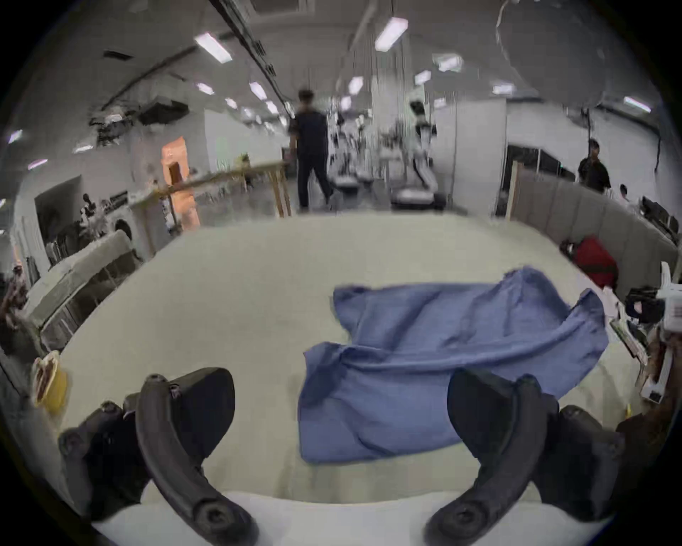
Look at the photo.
State how much farther from the camera the surface at (342, 152) is than the surface at (445, 244).
Approx. 2.597 m
Is the surface at (353, 206) nearer to the camera than the surface at (344, 264), or the other way round?
The surface at (344, 264)
Which is the far one, the surface at (420, 206) or the surface at (346, 425)?
The surface at (420, 206)
Let me know the depth of the surface at (492, 340).
Approx. 0.277 m
If you stretched a string from the surface at (344, 264) straight to the surface at (353, 206), how long would it be?
Approx. 2.746 m
